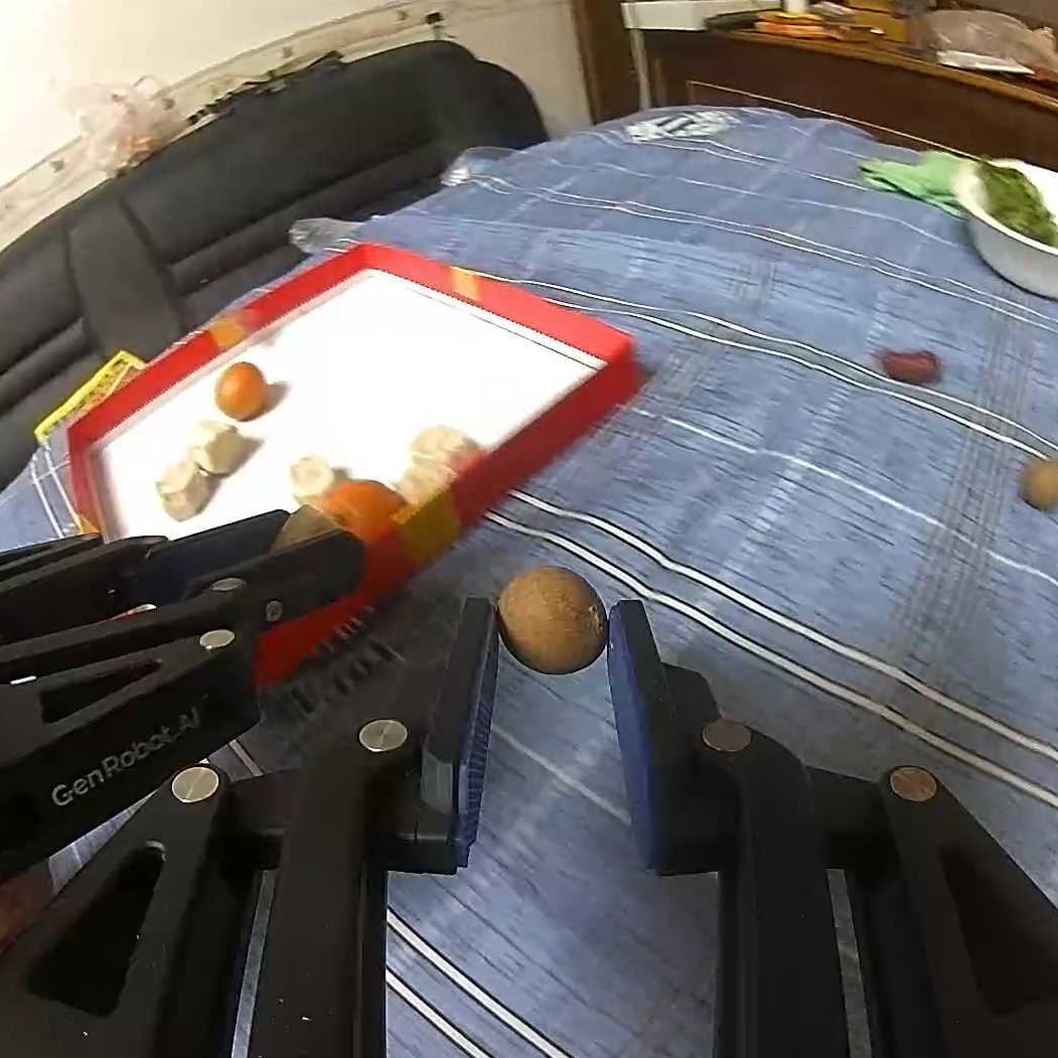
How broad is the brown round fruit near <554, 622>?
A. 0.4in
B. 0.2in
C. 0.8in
C
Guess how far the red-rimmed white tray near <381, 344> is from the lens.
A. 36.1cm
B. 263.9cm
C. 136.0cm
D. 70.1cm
A
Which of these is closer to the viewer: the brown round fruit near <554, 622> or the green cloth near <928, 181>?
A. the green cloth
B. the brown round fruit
B
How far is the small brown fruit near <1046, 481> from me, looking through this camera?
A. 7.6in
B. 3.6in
A
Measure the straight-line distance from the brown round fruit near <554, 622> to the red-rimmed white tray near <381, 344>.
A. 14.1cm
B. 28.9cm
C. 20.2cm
B
